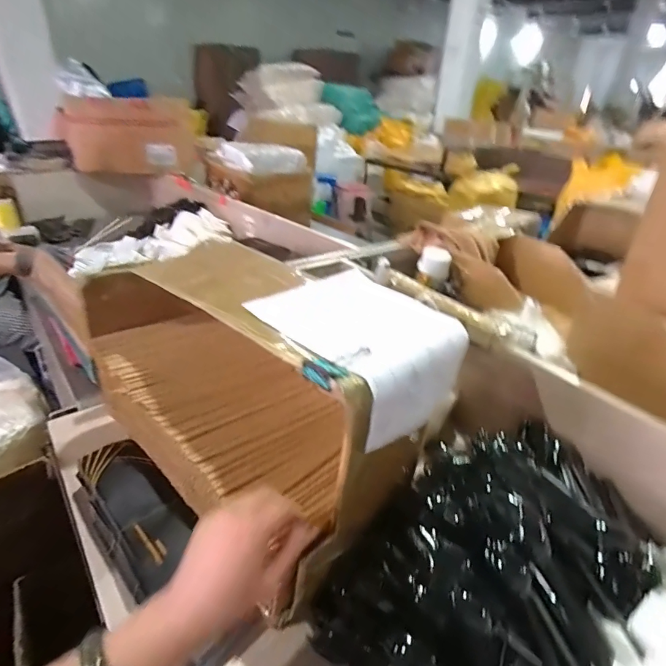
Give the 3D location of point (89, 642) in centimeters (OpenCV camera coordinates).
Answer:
(-18.5, 23.4, 32.1)

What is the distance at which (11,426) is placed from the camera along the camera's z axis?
86.1 centimetres

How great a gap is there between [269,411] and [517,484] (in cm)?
35.4

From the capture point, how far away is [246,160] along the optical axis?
1624mm

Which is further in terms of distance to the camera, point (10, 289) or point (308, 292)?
point (10, 289)

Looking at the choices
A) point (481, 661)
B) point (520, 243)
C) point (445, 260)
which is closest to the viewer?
point (481, 661)

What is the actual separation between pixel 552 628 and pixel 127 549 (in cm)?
50.3

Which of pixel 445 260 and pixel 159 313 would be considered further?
pixel 445 260

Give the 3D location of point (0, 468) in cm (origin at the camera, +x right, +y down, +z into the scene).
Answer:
(-63.2, 25.7, 80.4)

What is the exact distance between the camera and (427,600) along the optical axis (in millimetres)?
479

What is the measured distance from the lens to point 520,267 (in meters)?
1.214

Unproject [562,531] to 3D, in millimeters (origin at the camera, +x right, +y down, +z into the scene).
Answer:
(279, 242, 516)

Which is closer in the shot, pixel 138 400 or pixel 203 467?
pixel 203 467

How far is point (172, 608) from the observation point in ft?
1.116

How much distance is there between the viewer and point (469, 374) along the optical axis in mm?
757

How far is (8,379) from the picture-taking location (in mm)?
979

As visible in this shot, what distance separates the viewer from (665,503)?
550mm

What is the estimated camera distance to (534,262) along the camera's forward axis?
3.908ft

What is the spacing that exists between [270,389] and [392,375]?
295mm

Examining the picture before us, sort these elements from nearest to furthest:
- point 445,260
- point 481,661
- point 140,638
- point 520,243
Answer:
point 140,638 < point 481,661 < point 445,260 < point 520,243

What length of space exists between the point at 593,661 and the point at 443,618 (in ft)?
0.499

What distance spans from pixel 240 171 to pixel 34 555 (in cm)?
127.6

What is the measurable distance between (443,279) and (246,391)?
0.594 m
